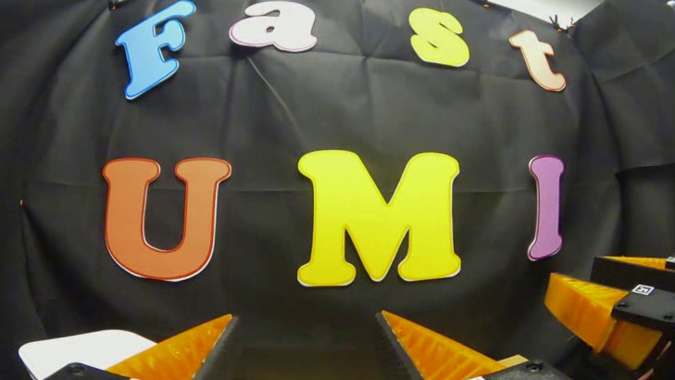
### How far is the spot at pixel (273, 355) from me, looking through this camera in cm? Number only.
50.2

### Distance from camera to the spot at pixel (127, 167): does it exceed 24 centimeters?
Yep

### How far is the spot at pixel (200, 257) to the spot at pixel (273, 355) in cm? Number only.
27.3

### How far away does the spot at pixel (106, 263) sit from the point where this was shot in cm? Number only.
49.2

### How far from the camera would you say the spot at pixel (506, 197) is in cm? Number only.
59.7

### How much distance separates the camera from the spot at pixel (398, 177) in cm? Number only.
59.8

